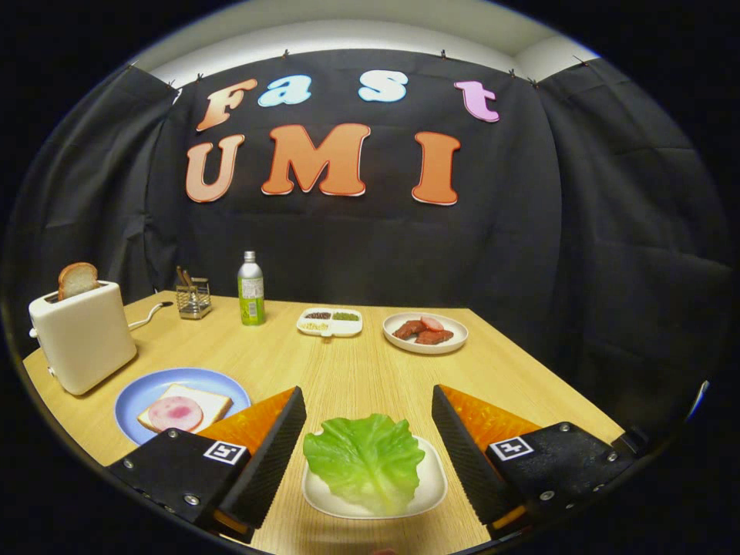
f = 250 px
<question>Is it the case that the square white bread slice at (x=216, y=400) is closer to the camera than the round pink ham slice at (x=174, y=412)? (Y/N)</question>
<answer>N</answer>
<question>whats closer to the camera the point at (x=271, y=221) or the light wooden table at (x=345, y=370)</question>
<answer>The light wooden table at (x=345, y=370)</answer>
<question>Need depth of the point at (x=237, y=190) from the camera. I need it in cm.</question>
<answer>About 80.3 cm</answer>
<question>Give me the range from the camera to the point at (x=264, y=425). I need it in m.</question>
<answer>About 0.088 m</answer>
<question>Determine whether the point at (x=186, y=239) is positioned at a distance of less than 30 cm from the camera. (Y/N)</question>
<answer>N</answer>
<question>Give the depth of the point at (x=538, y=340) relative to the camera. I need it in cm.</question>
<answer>About 78.3 cm</answer>
